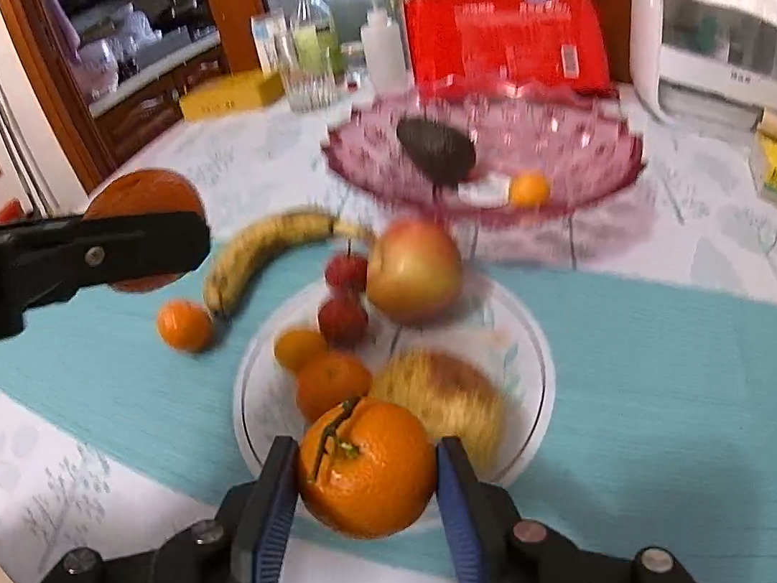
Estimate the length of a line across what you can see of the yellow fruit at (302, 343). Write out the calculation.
Real size ≈ 3.2 cm
Opposite edges: (277, 362), (319, 331)
Size in pixels = sqrt((319 - 277)^2 + (362 - 331)^2) = 52 px
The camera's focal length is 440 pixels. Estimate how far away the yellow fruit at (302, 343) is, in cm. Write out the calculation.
Depth = focal length * real size / size in pixels = 440 * 3.2 / 52 = 27.1 cm
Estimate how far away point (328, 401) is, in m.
0.23
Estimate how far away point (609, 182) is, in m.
0.29
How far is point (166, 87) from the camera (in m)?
1.42
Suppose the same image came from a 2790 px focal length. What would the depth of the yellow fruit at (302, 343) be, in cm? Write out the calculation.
Depth = focal length * real size / size in pixels = 2790 * 3.2 / 52 = 171.7 cm
